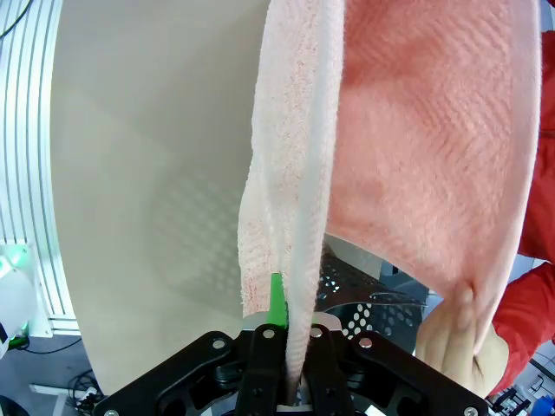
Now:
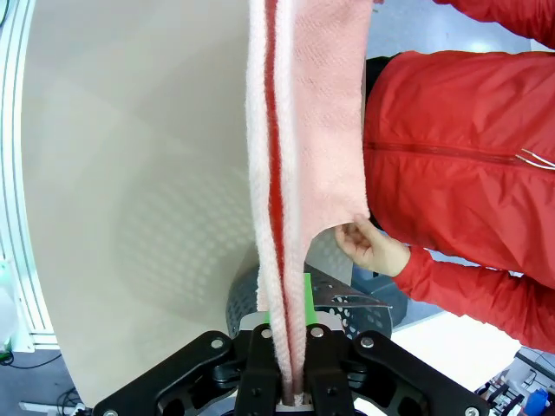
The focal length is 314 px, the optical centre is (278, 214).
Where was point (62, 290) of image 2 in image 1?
[87, 277]
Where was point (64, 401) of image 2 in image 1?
[75, 385]
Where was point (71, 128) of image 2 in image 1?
[103, 112]
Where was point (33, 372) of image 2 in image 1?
[48, 356]
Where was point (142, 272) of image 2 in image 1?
[172, 261]
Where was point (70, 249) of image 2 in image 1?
[98, 235]
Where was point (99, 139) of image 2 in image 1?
[133, 124]
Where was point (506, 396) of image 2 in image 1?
[513, 400]
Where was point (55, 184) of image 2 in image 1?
[85, 168]
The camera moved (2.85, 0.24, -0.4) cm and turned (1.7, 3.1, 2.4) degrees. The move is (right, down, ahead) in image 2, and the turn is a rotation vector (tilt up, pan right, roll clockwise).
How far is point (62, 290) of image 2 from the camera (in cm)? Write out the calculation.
In image 1: (87, 277)
Lens distortion: too large to triangulate
Depth by eye ≈ 43.5 cm
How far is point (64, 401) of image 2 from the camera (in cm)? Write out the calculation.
In image 1: (75, 385)
Lens distortion: too large to triangulate
Depth by eye ≈ 132.3 cm
